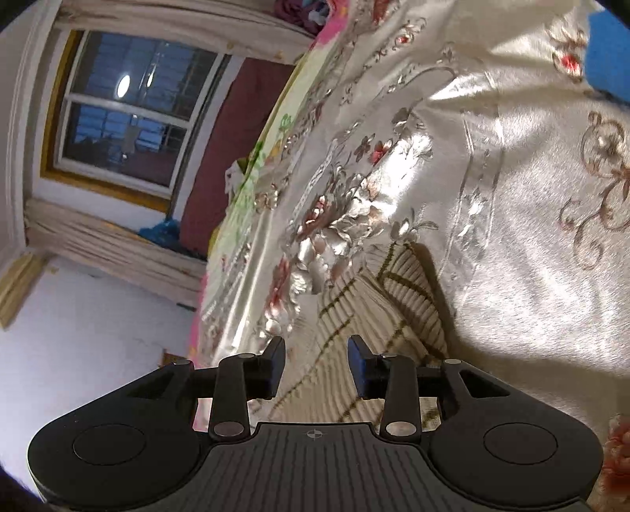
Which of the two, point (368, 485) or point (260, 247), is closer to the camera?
point (368, 485)

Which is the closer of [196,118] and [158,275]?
[196,118]

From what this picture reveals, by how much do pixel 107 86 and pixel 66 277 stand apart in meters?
1.702

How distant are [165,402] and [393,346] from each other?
153 mm

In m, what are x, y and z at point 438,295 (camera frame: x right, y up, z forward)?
(0.084, -0.016, 0.191)

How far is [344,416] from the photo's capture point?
23.3 centimetres

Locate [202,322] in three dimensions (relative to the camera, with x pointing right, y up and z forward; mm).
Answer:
(-446, -197, 1079)

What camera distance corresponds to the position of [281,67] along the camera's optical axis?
5.030 feet

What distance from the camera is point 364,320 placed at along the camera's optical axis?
234 millimetres

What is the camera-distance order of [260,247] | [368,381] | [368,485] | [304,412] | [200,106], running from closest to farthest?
1. [368,485]
2. [368,381]
3. [304,412]
4. [260,247]
5. [200,106]

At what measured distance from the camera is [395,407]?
0.213 ft

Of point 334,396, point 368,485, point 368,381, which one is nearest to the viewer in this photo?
point 368,485

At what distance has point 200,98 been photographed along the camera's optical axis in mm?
1767

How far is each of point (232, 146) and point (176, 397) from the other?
205.6 cm

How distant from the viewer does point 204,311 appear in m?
1.115

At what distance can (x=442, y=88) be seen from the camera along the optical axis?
211 millimetres

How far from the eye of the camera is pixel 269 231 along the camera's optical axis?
0.621 metres

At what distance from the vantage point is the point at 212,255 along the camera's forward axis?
53.71 inches

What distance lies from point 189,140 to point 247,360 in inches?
91.24

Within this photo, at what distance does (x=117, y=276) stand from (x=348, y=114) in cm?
253.9

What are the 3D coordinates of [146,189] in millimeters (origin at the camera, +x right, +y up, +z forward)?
(-1495, 723, 2189)

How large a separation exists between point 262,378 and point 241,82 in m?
2.020

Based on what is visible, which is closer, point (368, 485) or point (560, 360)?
point (368, 485)
